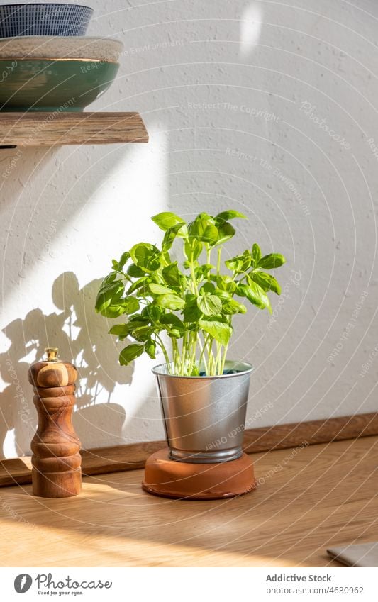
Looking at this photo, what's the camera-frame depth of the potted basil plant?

1.58 m

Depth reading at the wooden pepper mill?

1.59 m

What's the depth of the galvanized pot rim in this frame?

1.69 m

